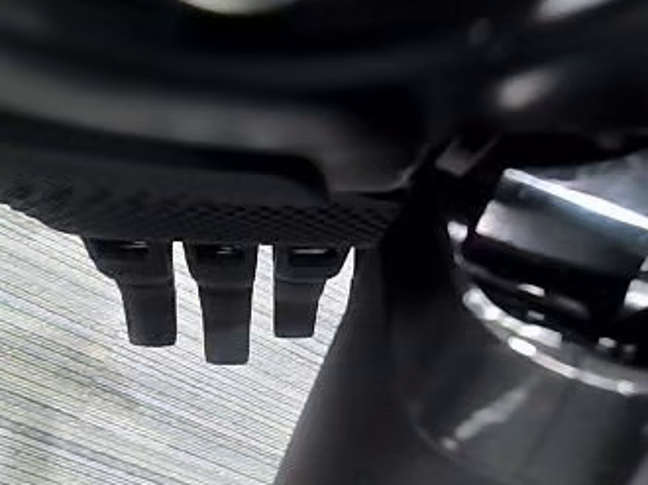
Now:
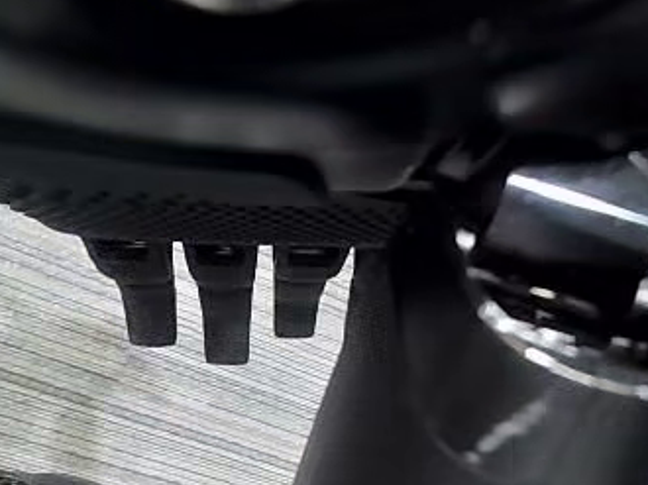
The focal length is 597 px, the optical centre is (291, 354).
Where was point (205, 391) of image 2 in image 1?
[165, 432]
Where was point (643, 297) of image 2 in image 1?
on the gripper
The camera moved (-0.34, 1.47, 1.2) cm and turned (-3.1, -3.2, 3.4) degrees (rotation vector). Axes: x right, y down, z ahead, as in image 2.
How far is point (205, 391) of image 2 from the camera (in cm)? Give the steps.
Same point in image 1: (165, 432)
Lens distortion: small
With the camera's turn undone = (165, 432) rotated by (3.1, 3.2, -3.4) degrees = (204, 405)
Parallax in y = 405 - 391 = 14 px
Pixels from centre = 405 - 354 = 51 px
Depth = (focal length * move down - pixels from centre * move ahead) / parallax = (597 * 1.47 - 51 * 1.2) / 14 = (877.59 - 61.2) / 14 = 816.39 / 14 = 58.3 cm
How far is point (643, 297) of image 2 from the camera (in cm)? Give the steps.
Same point in image 1: it moves with the camera, so can't triangulate
Depth by eye ~ 6.5 cm
